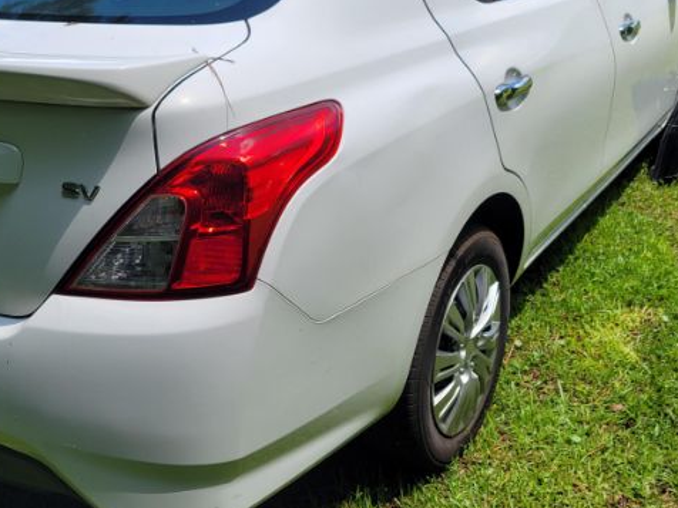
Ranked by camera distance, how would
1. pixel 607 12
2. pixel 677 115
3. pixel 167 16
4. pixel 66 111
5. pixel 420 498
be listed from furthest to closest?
pixel 677 115 > pixel 607 12 > pixel 420 498 > pixel 167 16 > pixel 66 111

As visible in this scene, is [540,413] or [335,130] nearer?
[335,130]

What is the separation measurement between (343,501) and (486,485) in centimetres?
40

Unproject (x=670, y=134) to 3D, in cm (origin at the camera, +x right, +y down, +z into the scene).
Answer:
(164, -60, 481)

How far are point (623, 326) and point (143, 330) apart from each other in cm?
228

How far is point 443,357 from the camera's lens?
2562mm

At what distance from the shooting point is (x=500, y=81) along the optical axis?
2648 mm

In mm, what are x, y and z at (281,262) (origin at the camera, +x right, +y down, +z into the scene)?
(-115, 16, 1855)

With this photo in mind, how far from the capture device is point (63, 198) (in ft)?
5.97

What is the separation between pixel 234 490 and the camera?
1905mm

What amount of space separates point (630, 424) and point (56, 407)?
6.15ft

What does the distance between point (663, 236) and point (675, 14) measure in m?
1.01

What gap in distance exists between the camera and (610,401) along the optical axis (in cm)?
311

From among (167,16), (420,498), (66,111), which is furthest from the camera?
(420,498)

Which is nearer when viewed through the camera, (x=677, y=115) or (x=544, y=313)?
(x=544, y=313)

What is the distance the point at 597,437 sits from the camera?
2913 mm

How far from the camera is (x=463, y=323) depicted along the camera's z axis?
2638 mm

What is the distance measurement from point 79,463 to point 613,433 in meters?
1.72

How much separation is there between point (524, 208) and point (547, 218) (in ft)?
1.03

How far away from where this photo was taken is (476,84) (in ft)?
8.31

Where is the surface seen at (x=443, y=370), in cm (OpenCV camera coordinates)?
(28, 31, 258)

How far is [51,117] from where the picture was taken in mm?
1808

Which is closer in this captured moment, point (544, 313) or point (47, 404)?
point (47, 404)
